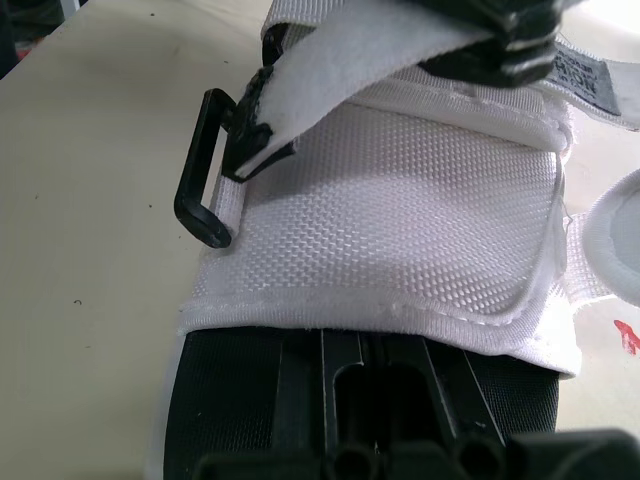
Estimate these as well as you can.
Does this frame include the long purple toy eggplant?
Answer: nope
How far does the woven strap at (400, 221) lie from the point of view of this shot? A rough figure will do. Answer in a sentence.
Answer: I'd say 0.08 metres.
